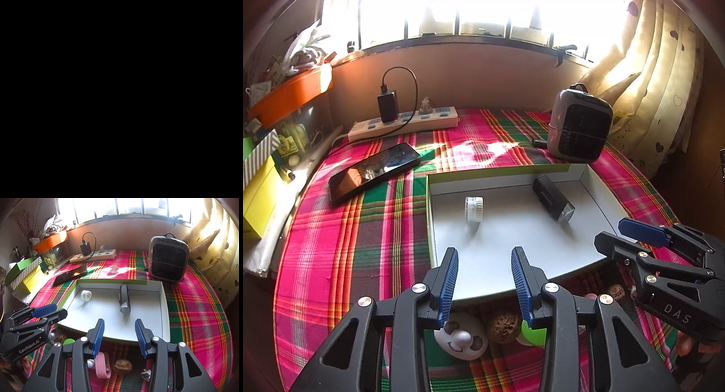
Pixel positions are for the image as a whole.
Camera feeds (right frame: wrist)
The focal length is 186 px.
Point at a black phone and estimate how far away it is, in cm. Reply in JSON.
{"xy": [374, 170], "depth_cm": 24.8}
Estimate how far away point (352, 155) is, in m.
0.296
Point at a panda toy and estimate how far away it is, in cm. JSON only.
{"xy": [461, 336], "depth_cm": 11.0}
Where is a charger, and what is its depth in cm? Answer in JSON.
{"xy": [388, 106], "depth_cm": 31.5}
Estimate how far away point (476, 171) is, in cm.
22.3
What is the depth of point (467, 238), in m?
0.196
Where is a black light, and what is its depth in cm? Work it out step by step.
Pixel: (553, 199)
Endpoints: (543, 206), (561, 191)
Apparent size = √((561 - 543)² + (206 - 191)²) = 23 px
Actual size ≈ 2.9 cm
Depth = focal length · actual size / apparent size = 186 · 2.9 / 23 = 23.5 cm
